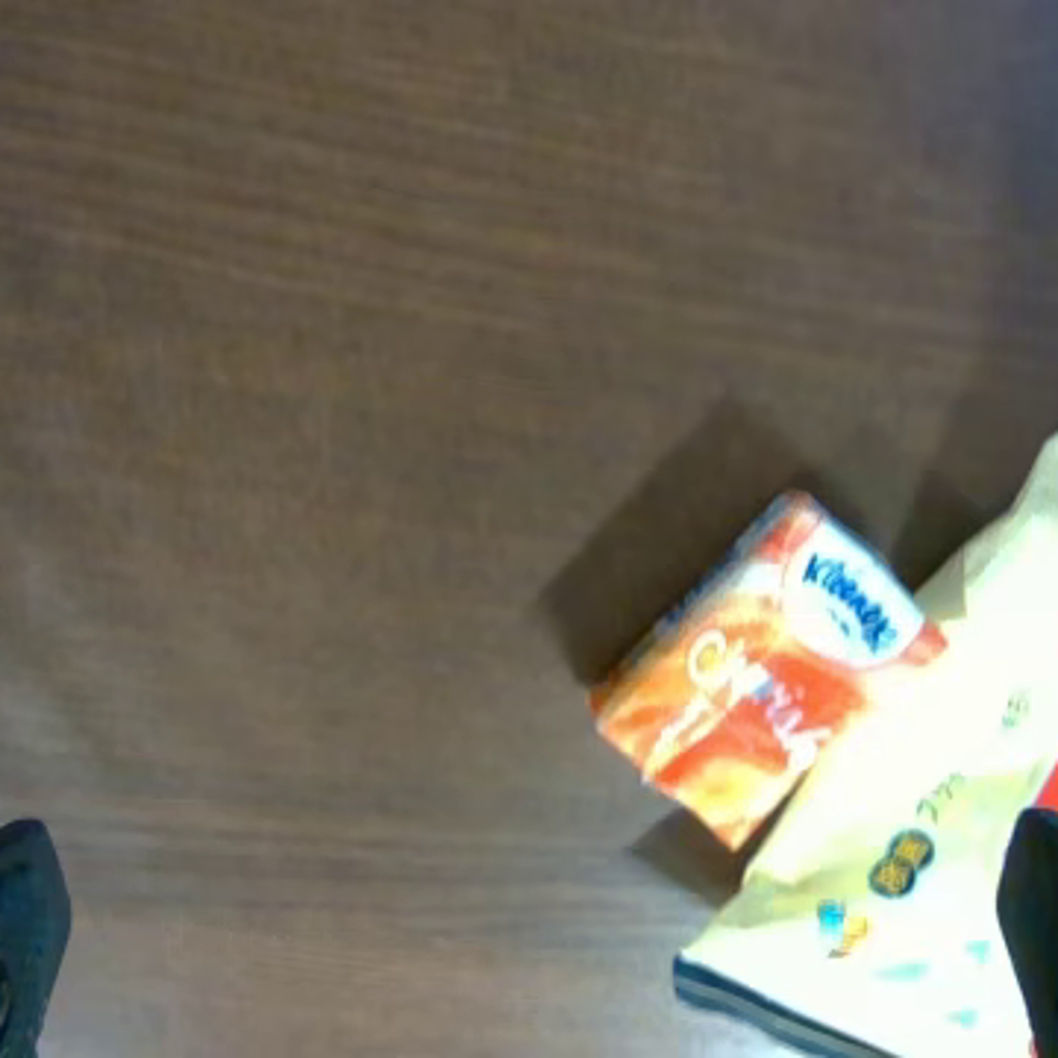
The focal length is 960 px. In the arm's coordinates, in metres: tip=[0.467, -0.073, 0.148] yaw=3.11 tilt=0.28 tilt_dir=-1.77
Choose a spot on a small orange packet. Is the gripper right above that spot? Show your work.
Small orange packet: pixel (736, 689)
Going straight down, the gripper lands at: (506, 553)
Gap right in the image ≈ 0.054 m
Gap up in the image ≈ -0.026 m
Image right, in the arm's axes = (cos(yaw), sin(yaw)) = (cos(3.11), sin(3.11)) = (-1.000, 0.032)
Image up, in the arm's axes = (-sin(yaw), cos(yaw)) = (-0.032, -1.000)
Move = gap right × image right + gap up × image up = 0.054 × (-1.000, 0.032) + (-0.026) × (-0.032, -1.000) = (-0.053, 0.028) m
Target = tip + move = (0.467, -0.073) + (-0.053, 0.028) = (0.414, -0.045) m
Length of the move = √((-0.053)² + 0.028²) = 0.060 m
Lined up (within 0.02 m)? 0.060 ≥ 0.02, so no
